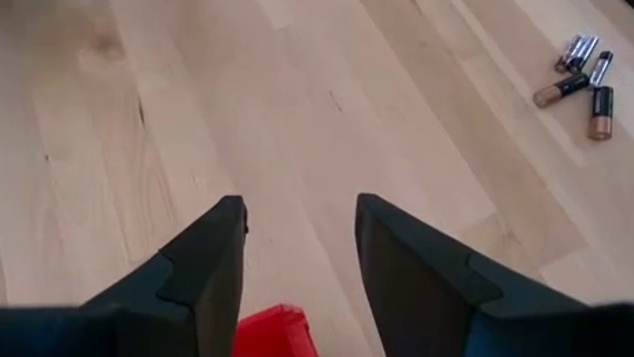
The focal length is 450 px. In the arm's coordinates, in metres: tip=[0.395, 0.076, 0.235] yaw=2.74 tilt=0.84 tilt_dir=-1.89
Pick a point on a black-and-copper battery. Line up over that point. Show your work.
Black-and-copper battery: pixel (601, 99)
Where the gripper would land: (303, 310)
Offset right in the image ~ 0.261 m
Offset up in the image ~ 0.175 m
Image right, in the arm's axes = (cos(yaw), sin(yaw)) = (cos(2.74), sin(2.74)) = (-0.920, 0.391)
Image up, in the arm's axes = (-sin(yaw), cos(yaw)) = (-0.391, -0.920)
Move = offset right * image right + offset up * image up = 0.261 * (-0.920, 0.391) + 0.175 * (-0.391, -0.920) = (-0.309, -0.059) m
New position = tip + move = (0.395, 0.076) + (-0.309, -0.059) = (0.086, 0.017) m
Distance to move = sqrt((-0.309)**2 + (-0.059)**2) = 0.315 m
Lined up to begin with (within 0.02 m)? 0.315 >= 0.02, so no
